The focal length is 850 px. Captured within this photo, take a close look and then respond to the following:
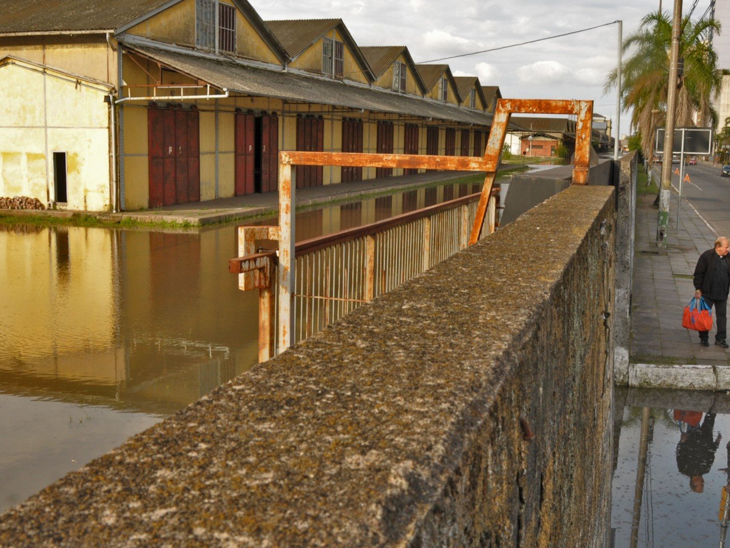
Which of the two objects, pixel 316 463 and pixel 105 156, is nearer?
pixel 316 463

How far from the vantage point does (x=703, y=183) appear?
59433 millimetres

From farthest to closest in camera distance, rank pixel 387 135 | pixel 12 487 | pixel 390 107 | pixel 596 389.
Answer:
pixel 387 135 > pixel 390 107 > pixel 12 487 > pixel 596 389

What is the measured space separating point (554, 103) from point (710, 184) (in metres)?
55.4

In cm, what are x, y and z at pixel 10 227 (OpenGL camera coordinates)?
(-944, 124, -2249)

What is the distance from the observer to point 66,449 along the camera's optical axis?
692 cm

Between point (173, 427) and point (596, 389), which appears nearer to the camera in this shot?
point (173, 427)

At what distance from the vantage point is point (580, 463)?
3.75m

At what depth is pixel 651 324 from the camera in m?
13.2

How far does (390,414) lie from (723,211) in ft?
120

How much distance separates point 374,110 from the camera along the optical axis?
34.8 meters

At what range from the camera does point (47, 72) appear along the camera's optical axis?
24.3 metres

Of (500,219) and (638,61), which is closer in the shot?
(500,219)

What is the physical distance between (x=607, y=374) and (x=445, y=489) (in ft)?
17.3

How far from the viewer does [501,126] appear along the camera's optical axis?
258 inches

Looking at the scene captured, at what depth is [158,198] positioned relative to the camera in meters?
25.9

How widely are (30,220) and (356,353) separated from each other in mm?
23957

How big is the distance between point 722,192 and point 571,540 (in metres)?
49.3

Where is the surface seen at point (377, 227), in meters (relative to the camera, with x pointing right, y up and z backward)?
(0.10, 0.39, -7.17)

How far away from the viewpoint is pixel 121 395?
8.44 m

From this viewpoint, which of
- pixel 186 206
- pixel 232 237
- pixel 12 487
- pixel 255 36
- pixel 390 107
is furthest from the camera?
pixel 390 107

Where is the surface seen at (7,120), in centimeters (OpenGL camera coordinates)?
(-1062, 456, -2514)

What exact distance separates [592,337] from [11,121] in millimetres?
24127
